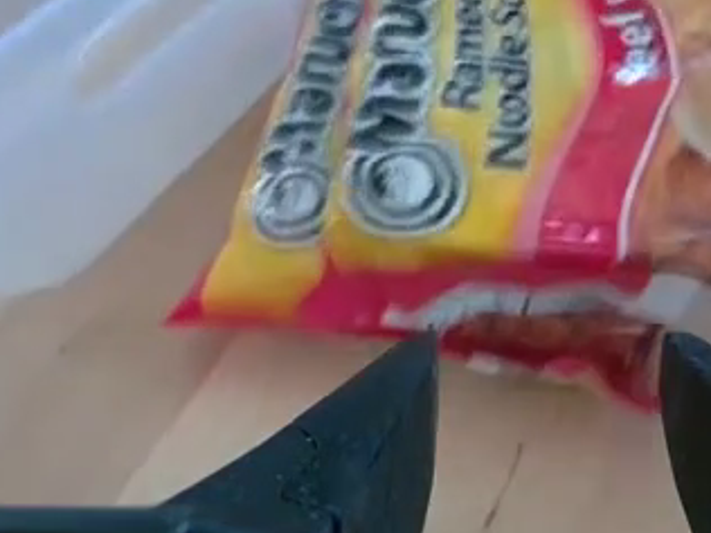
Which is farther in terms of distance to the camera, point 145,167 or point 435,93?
point 145,167

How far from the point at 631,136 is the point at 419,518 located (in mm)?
89

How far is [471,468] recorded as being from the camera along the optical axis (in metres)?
0.174

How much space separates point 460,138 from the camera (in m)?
0.147

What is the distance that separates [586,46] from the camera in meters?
0.152

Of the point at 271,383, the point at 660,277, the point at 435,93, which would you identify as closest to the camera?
the point at 660,277

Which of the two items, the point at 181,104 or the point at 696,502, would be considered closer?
the point at 696,502

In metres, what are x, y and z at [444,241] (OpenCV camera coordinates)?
(0.017, -0.005, 0.139)

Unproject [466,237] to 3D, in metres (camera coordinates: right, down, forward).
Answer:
(0.022, -0.006, 0.138)

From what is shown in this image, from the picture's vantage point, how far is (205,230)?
200 millimetres

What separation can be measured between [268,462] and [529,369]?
0.116 m

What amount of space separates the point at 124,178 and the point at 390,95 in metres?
0.072

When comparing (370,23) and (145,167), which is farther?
(145,167)

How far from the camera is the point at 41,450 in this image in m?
0.172

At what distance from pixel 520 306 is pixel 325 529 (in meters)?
0.101

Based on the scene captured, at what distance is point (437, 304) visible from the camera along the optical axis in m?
0.154

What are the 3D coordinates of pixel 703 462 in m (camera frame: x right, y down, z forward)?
(0.042, 0.024, 0.083)

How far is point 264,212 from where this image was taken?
159 millimetres

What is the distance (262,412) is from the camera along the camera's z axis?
0.178m

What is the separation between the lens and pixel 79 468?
6.73 inches

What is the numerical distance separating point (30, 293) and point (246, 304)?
0.059 meters

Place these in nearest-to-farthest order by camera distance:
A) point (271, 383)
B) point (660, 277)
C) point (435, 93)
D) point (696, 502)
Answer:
1. point (696, 502)
2. point (660, 277)
3. point (435, 93)
4. point (271, 383)

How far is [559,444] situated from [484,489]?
22 millimetres
